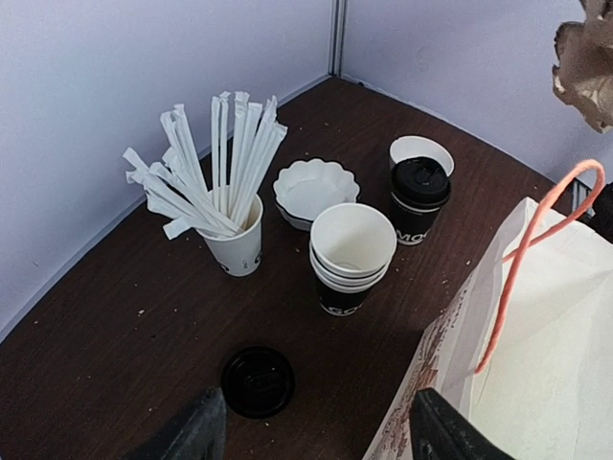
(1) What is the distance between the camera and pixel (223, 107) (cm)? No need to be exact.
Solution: About 33 cm
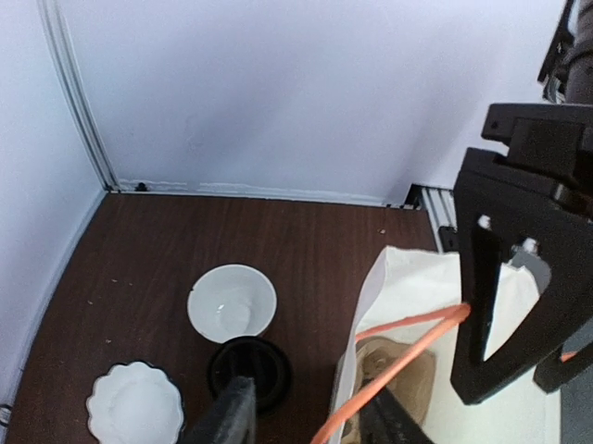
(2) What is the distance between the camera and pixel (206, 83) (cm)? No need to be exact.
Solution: About 49 cm
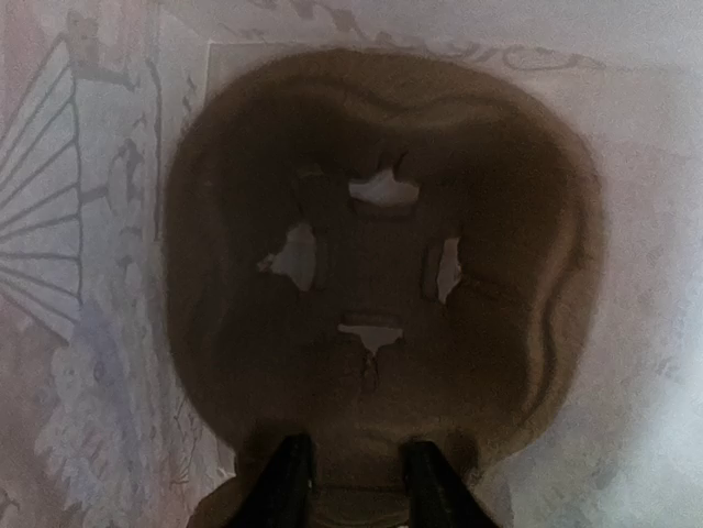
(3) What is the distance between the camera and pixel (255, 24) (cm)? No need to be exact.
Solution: About 11 cm
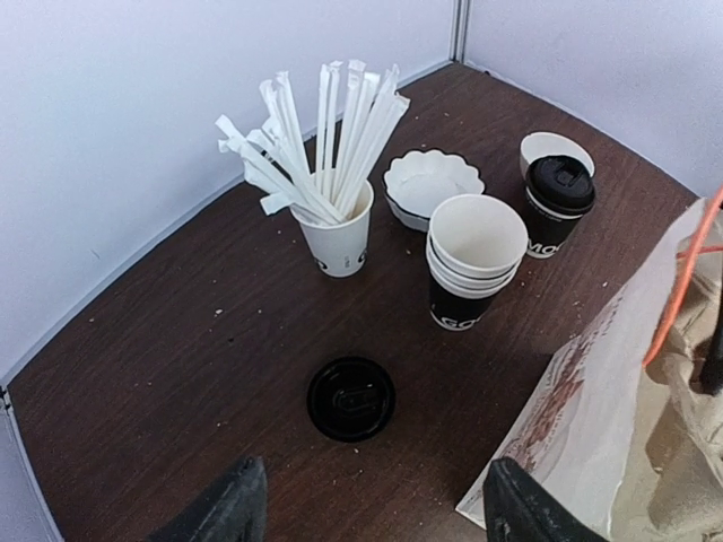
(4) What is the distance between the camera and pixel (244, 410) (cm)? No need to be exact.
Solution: About 38 cm
